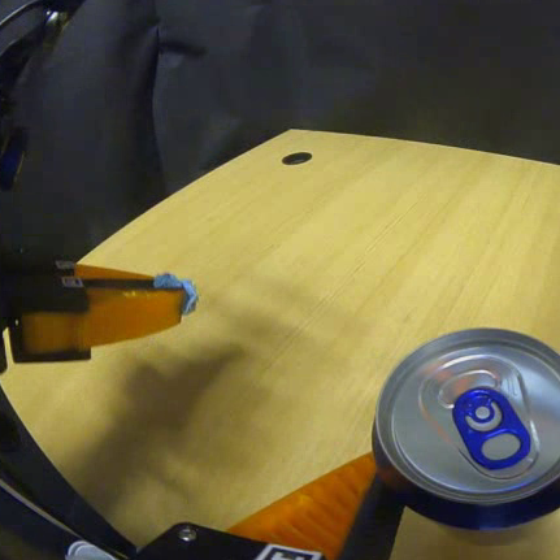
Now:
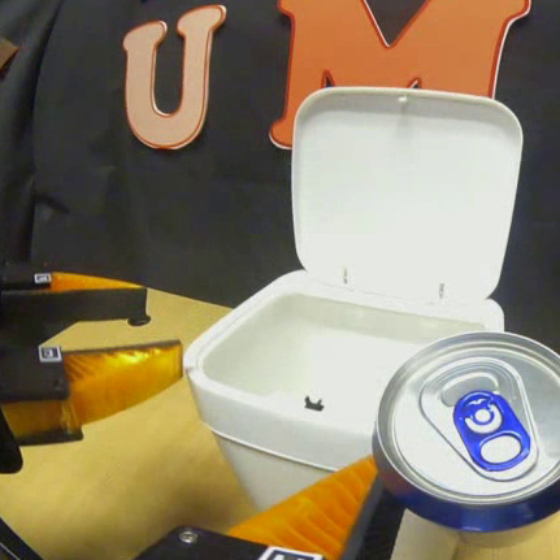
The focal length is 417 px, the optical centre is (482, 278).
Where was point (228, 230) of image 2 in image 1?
[435, 51]
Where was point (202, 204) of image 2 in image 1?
[399, 23]
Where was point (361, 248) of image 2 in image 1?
out of view
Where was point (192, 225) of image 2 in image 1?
[381, 50]
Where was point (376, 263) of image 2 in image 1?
out of view
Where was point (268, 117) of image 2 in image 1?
out of view
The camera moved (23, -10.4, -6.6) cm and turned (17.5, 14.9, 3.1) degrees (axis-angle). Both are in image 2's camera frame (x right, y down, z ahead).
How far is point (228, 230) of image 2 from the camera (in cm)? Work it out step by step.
Match in image 1: (435, 51)
Lens distortion: too large to triangulate
Depth by eye ≈ 65.6 cm
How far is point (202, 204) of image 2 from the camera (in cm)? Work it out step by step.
Match in image 1: (399, 23)
Lens distortion: too large to triangulate
Depth by eye ≈ 62.7 cm
